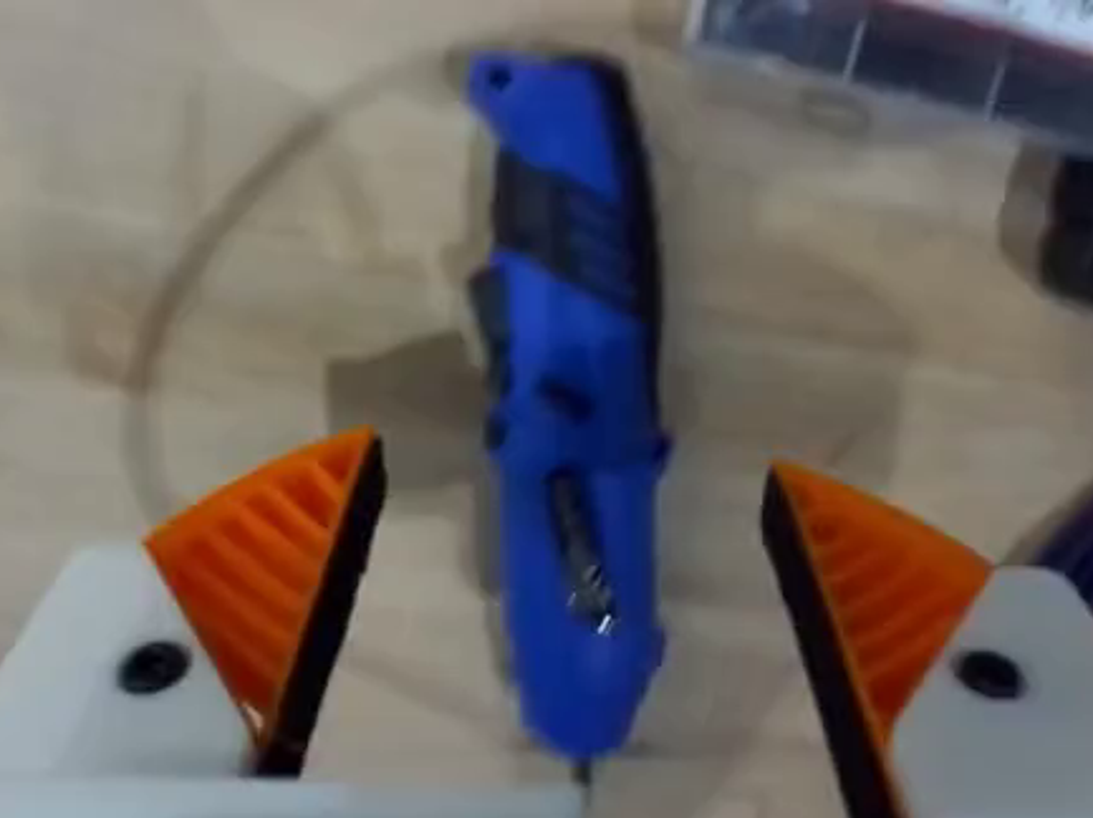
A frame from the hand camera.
- Find the true width of the blue cylindrical electric screwdriver. I need it in centimetres.
- About 4.8 centimetres, judging by the image.
- The blue cylindrical electric screwdriver: how long, in centimetres?
- Looks like 20.1 centimetres.
- Work out how far the blue cylindrical electric screwdriver is from the camera's viewpoint. I need it in centimetres.
- Its depth is about 25.2 centimetres.
